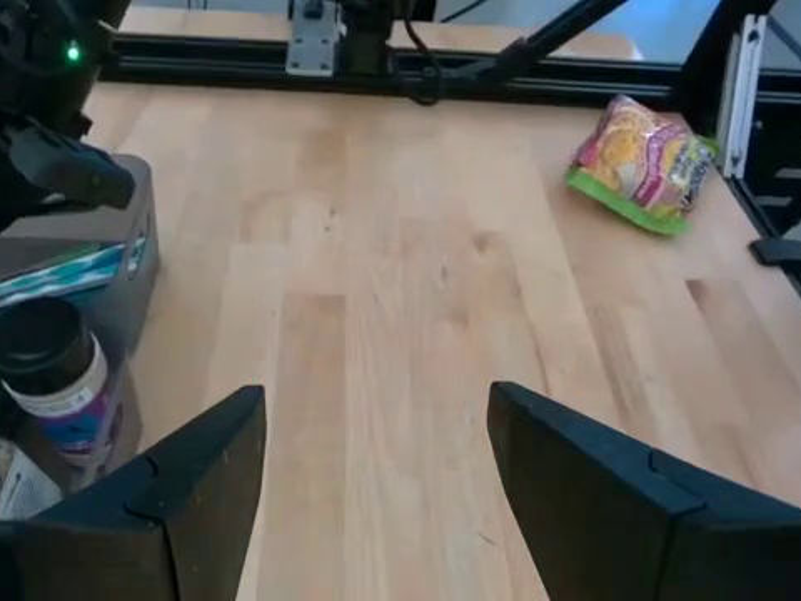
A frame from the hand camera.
breadth of the packet at (643,159) (meters) = 0.10
viewer distance to the packet at (643,159) (meters) = 0.47
